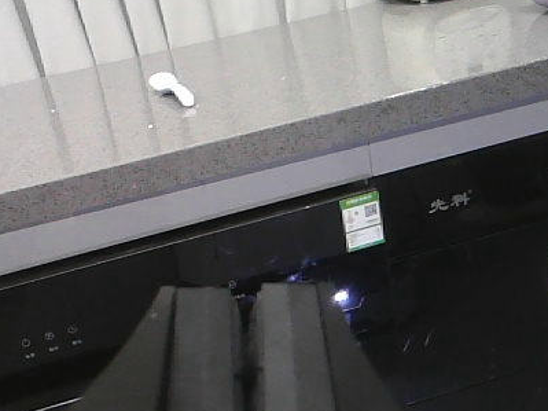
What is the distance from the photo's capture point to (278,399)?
87mm

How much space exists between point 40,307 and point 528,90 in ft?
1.88

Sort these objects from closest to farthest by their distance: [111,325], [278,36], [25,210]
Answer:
[25,210] < [111,325] < [278,36]

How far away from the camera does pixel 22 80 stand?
1246mm

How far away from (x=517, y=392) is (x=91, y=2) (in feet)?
3.09

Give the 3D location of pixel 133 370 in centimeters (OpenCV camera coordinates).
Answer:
(-1.9, 2.2, 9.2)

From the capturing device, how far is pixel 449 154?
775 mm

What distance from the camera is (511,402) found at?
3.031 ft

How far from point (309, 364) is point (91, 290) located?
658 millimetres

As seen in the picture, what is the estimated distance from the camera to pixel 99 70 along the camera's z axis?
120.0cm

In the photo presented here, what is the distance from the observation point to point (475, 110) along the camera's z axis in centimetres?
75.3

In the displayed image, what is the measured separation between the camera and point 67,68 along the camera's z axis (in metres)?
1.25

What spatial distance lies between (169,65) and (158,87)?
212 mm

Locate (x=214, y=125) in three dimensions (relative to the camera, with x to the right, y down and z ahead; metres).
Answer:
(-0.066, -0.088, 0.747)

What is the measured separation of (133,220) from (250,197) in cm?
12.7

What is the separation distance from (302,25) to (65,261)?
70.9 centimetres

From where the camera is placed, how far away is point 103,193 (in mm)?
689

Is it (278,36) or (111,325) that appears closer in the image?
(111,325)

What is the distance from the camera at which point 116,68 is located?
1184 mm

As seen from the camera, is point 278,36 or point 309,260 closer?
point 309,260

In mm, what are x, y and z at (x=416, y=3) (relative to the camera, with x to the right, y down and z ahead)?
(256, -362, 1211)

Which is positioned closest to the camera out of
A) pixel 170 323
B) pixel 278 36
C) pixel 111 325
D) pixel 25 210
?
pixel 170 323
